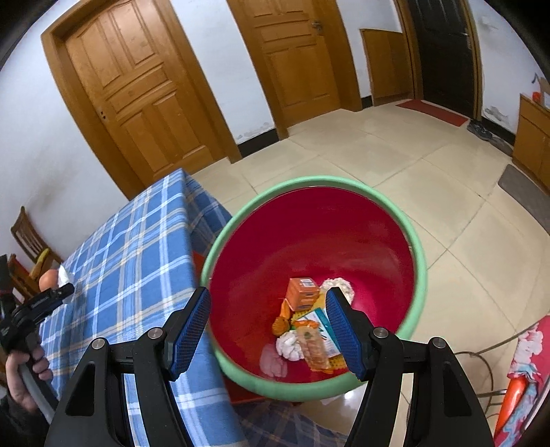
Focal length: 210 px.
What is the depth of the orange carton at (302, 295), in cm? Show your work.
Actual span ~ 6.1 cm
Endpoints: (302, 277), (302, 310)
Span in pixels = 310 - 277 = 33 px
Distance = focal length * actual span / span in pixels = 210 * 6.1 / 33 = 38.8 cm
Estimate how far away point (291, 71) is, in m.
1.45
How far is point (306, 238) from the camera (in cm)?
32.2
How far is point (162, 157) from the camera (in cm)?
154.1
